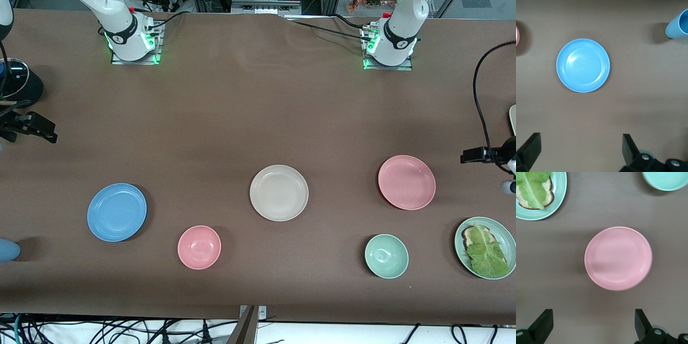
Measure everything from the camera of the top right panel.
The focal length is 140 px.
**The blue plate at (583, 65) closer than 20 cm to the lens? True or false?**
false

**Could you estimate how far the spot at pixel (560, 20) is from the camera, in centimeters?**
From the viewpoint of this photo, the spot at pixel (560, 20) is 50.8 cm away.

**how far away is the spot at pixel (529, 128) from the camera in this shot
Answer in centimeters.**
The estimated depth of the spot at pixel (529, 128) from the camera is 55.2 cm.

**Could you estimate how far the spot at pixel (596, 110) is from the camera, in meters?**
Along the camera's viewing axis, the spot at pixel (596, 110) is 0.558 m out.

